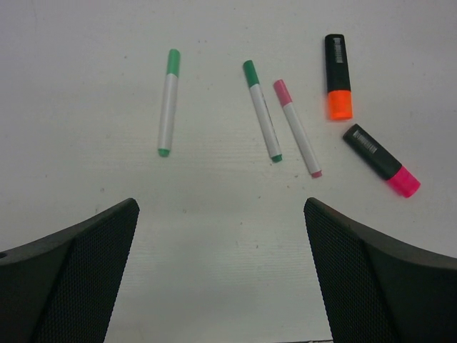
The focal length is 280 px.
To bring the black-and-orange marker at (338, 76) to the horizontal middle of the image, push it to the left.
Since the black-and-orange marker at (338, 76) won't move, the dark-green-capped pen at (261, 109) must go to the right in the image to meet it.
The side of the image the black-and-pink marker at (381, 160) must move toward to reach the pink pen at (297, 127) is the left.
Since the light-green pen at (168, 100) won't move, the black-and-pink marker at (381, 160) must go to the left in the image to meet it.
